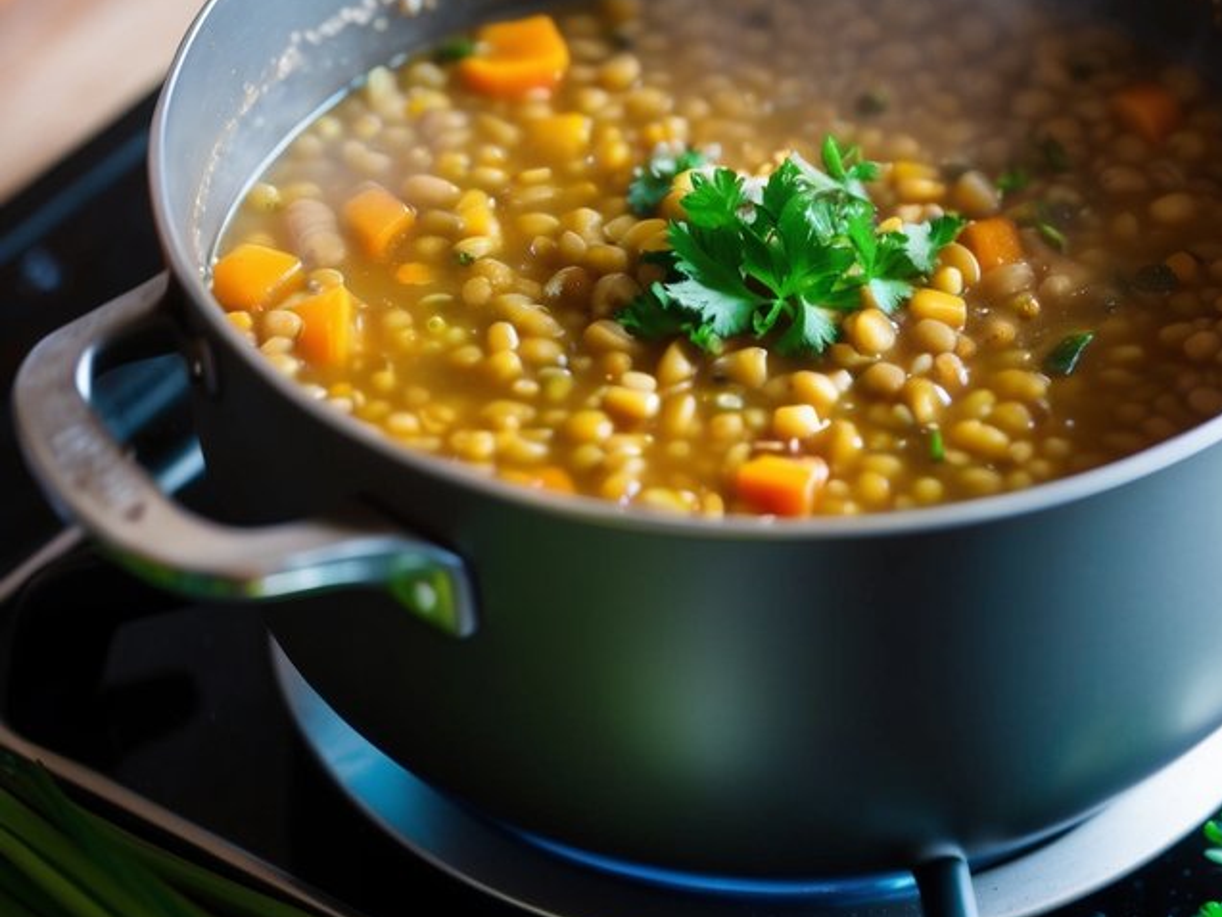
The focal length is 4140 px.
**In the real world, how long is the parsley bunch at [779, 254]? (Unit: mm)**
69

